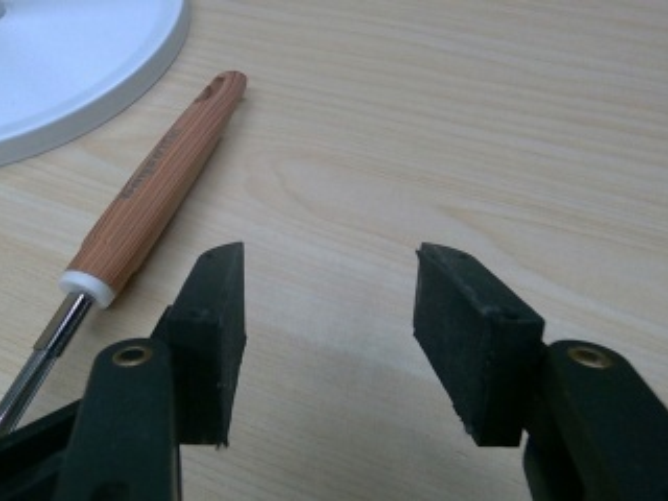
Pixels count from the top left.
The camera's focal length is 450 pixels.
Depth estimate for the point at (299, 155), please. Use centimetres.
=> About 19.4 centimeters.
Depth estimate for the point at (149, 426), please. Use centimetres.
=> About 5.3 centimeters.
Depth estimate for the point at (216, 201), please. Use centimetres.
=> About 17.9 centimeters.
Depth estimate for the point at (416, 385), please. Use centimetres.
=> About 14.6 centimeters.
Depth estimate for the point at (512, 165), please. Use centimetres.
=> About 19.7 centimeters.
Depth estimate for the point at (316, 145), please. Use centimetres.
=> About 19.8 centimeters.
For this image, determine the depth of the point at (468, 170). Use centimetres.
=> About 19.5 centimeters.
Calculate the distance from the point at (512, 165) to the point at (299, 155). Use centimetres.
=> About 8.9 centimeters.
